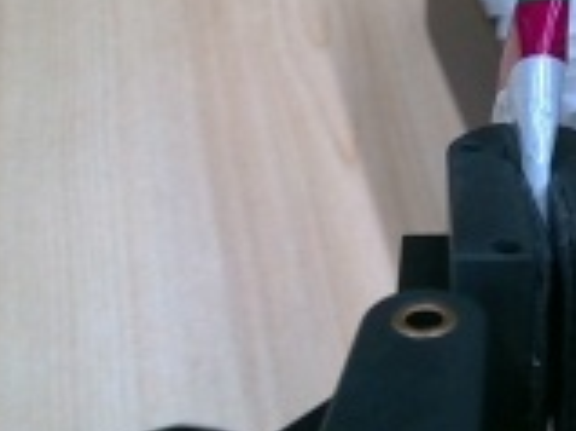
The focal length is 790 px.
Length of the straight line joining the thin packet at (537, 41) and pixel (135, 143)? 17.0 cm
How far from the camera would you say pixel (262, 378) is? 21.4 cm
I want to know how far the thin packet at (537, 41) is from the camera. 10.8 cm
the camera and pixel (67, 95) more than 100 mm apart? yep
